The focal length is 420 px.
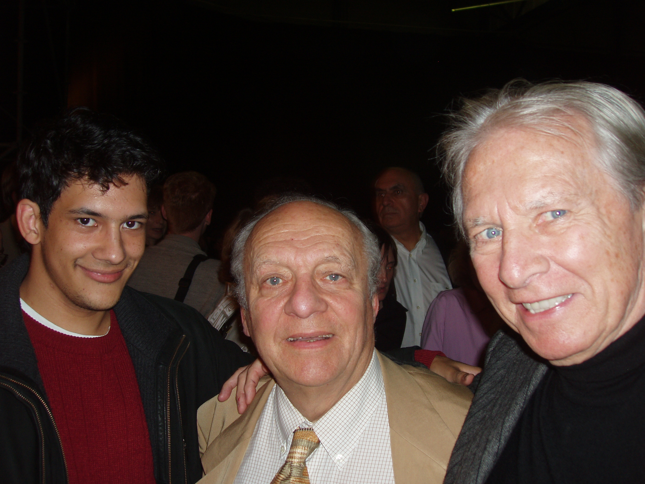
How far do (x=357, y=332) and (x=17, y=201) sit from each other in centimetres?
179

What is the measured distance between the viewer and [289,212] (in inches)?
71.1

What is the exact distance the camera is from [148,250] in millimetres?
3193

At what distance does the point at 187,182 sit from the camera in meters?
3.35

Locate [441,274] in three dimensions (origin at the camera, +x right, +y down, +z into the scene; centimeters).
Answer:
(107, 29, 375)

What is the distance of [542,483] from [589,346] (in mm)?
403

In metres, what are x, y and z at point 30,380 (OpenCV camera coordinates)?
(-1.07, 0.51, 1.54)

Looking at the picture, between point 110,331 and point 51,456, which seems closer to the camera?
point 51,456

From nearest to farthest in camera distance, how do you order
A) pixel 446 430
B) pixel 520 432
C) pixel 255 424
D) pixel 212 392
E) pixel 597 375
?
pixel 597 375
pixel 520 432
pixel 446 430
pixel 255 424
pixel 212 392

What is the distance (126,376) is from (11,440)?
1.55ft

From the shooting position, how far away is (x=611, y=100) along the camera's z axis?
1106 millimetres

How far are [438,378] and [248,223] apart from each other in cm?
111

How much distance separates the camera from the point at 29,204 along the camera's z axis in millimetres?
1786

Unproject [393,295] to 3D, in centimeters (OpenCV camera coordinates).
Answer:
(54, 41, 318)

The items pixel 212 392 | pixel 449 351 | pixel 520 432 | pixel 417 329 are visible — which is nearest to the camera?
pixel 520 432

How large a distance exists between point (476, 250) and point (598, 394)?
47 centimetres

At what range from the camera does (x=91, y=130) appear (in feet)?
6.15

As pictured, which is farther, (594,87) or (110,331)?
(110,331)

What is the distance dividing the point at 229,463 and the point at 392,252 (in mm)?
1866

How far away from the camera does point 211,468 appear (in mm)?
1748

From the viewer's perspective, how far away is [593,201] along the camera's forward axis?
1.01 m

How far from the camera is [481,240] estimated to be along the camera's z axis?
1.21 meters

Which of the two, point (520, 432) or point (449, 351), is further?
point (449, 351)
